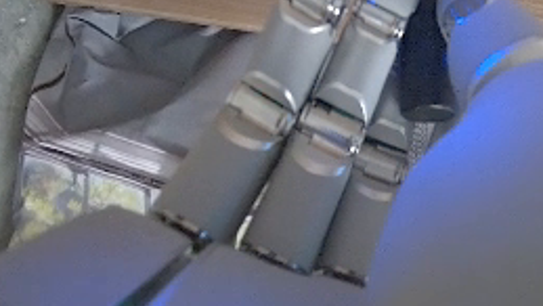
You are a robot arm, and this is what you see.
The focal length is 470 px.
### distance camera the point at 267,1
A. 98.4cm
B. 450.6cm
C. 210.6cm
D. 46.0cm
D.

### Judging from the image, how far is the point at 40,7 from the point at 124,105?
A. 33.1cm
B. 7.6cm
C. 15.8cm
C.

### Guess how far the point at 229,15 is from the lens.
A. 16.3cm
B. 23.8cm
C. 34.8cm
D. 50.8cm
D.

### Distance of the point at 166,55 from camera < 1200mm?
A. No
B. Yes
B.

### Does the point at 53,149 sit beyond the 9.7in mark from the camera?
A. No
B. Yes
B.

